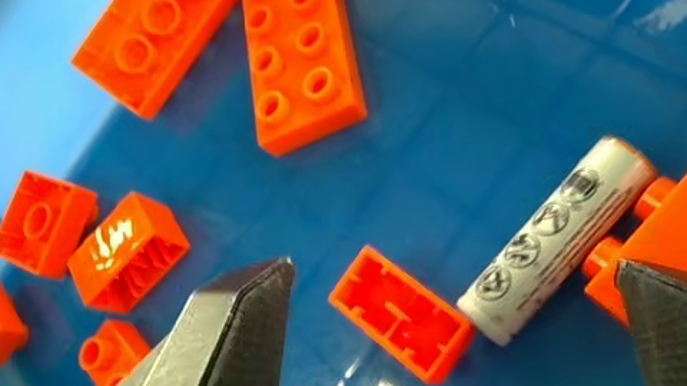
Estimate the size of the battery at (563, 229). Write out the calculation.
Real span ≈ 5.0 cm
Edge pixels: (477, 328), (634, 150)
Apparent span = √((634 − 477)² + (328 − 150)²) = 237 px
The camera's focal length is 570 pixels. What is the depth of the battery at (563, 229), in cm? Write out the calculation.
Distance = focal length × real span ÷ apparent span = 570 × 5.0 ÷ 237 = 12.0 cm
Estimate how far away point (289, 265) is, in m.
0.100
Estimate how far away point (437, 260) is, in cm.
14.2
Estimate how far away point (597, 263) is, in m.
0.117
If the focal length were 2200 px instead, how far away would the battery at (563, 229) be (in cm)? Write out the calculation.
Distance = focal length × real span ÷ apparent span = 2200 × 5.0 ÷ 237 = 46.4 cm
